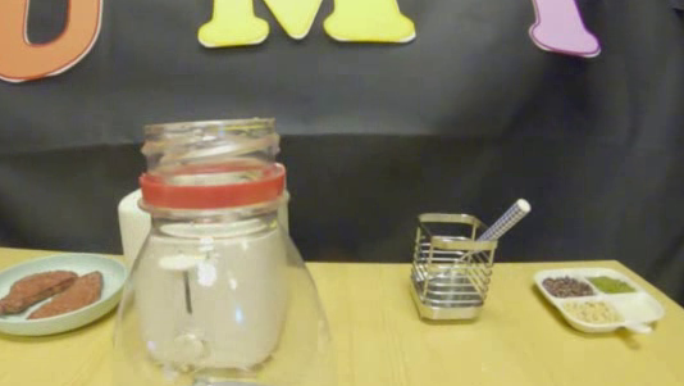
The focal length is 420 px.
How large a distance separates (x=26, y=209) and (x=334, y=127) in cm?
57.1

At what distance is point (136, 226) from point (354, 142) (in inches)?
15.62

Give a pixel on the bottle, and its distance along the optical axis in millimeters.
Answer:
(224, 369), 81 millimeters

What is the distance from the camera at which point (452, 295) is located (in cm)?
40.4

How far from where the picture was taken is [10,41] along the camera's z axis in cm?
57.8

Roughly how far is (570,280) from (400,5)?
0.508m

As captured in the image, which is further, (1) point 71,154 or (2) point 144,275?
(1) point 71,154

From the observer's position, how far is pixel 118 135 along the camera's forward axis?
60.0cm

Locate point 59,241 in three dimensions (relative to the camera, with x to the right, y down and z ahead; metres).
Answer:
(-0.492, 0.089, 0.615)

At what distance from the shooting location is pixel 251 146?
8.9 cm

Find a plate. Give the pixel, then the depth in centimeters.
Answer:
[49,293], 39.5 centimeters

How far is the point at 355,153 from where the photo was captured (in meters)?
0.621

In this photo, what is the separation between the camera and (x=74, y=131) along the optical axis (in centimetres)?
59.5

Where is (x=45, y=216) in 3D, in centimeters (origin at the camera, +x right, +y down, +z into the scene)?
(-51.7, 3.4, 60.8)

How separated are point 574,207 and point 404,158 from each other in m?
0.325

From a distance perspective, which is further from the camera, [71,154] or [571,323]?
[71,154]

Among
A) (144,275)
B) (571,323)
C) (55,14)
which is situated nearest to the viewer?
(144,275)

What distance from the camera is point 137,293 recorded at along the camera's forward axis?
85 mm

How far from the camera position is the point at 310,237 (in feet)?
2.080
